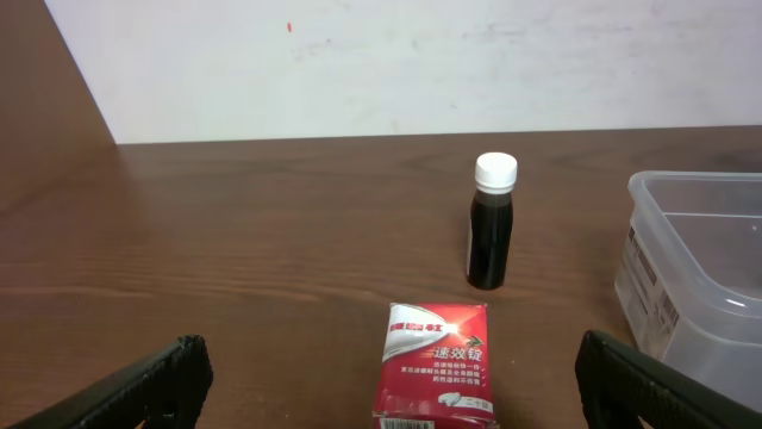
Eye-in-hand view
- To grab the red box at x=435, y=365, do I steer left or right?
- Right.
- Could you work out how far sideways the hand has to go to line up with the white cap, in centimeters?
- Right 8.2 centimeters.
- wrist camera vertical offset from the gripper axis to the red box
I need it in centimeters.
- Down 11.2 centimeters.
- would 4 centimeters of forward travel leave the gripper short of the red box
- Yes.
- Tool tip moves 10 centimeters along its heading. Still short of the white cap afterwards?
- Yes.
